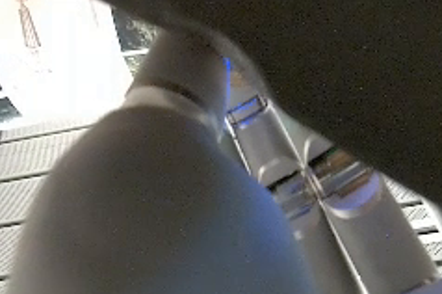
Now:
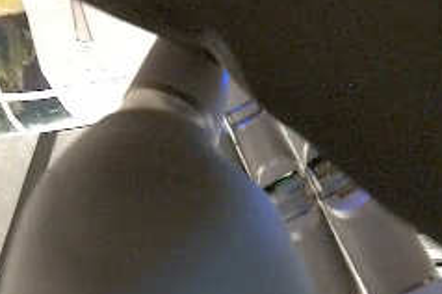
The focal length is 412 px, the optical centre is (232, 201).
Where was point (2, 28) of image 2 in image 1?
out of view
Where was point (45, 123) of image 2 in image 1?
out of view
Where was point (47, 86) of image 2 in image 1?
out of view
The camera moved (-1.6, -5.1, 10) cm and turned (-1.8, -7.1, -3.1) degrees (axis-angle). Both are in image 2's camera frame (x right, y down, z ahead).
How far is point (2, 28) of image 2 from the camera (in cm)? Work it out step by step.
Match in image 1: out of view, so can't triangulate
Depth by eye ≈ 51.5 cm
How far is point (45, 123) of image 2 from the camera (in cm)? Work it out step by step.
Match in image 1: out of view, so can't triangulate
Depth by eye ≈ 60.0 cm
